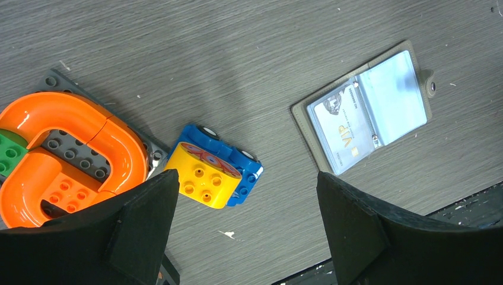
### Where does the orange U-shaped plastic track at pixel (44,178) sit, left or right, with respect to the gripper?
left

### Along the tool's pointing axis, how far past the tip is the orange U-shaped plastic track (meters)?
roughly 0.041 m

